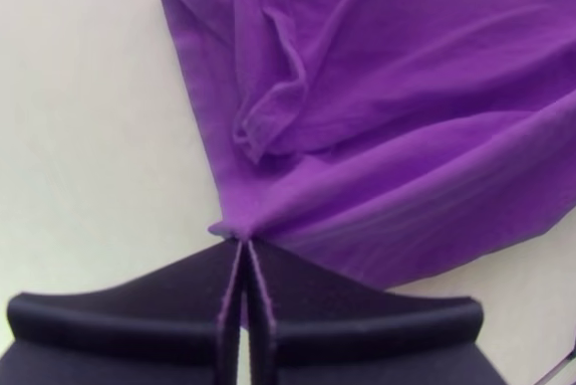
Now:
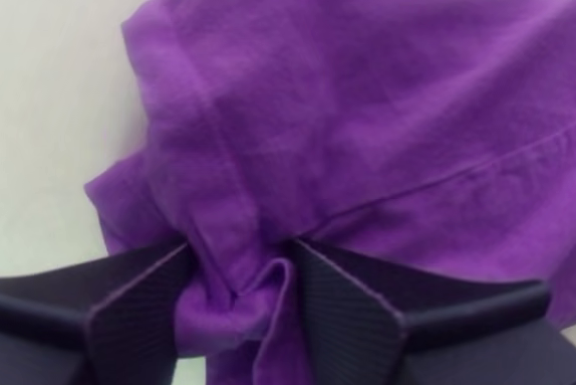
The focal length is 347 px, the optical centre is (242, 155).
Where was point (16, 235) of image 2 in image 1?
[89, 32]
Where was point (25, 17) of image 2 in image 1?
out of view
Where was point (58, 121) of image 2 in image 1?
out of view
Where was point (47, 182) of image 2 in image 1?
out of view
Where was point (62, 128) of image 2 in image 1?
out of view
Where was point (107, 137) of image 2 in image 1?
out of view
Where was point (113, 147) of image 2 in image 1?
out of view
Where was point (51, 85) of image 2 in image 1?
out of view
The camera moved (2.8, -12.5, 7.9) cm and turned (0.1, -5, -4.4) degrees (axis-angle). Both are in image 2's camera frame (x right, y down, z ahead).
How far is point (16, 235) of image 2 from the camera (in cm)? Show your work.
Same point in image 1: (89, 32)
Lens distortion: too large to triangulate
Depth ~ 13.2 cm
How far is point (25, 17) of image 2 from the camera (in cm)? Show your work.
Same point in image 1: out of view, so can't triangulate
Depth ~ 13.4 cm
